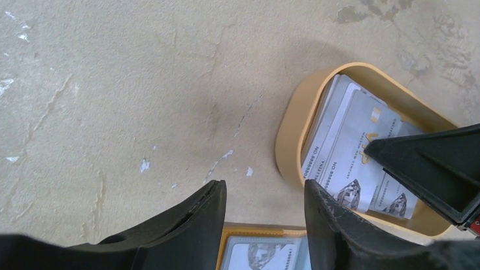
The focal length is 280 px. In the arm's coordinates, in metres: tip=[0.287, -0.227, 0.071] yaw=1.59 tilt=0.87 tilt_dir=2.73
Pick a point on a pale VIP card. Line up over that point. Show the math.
Pale VIP card: pixel (259, 259)
Spot straight below the gripper: (231, 168)
Gap right in the image ≈ 0.019 m
Gap up in the image ≈ -0.068 m
Image right, in the arm's axes = (cos(yaw), sin(yaw)) = (cos(1.59), sin(1.59)) = (-0.019, 1.000)
Image up, in the arm's axes = (-sin(yaw), cos(yaw)) = (-1.000, -0.019)
Move = gap right · image right + gap up · image up = 0.019 · (-0.019, 1.000) + (-0.068) · (-1.000, -0.019) = (0.068, 0.020) m
Goal = tip + move = (0.287, -0.227) + (0.068, 0.020) = (0.355, -0.207) m
Distance to move = √(0.068² + 0.020²) = 0.071 m
Lined up already (within 0.02 m)? 0.071 ≥ 0.02, so no
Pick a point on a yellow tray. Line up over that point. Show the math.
Yellow tray: pixel (428, 224)
Spot straight below the gripper: (231, 168)
Gap right in the image ≈ 0.184 m
Gap up in the image ≈ -0.063 m
Image right, in the arm's axes = (cos(yaw), sin(yaw)) = (cos(1.59), sin(1.59)) = (-0.019, 1.000)
Image up, in the arm's axes = (-sin(yaw), cos(yaw)) = (-1.000, -0.019)
Move = gap right · image right + gap up · image up = 0.184 · (-0.019, 1.000) + (-0.063) · (-1.000, -0.019) = (0.060, 0.185) m
Goal = tip + move = (0.287, -0.227) + (0.060, 0.185) = (0.347, -0.042) m
Distance to move = √(0.060² + 0.185²) = 0.194 m
Lined up already (within 0.02 m)? 0.194 ≥ 0.02, so no
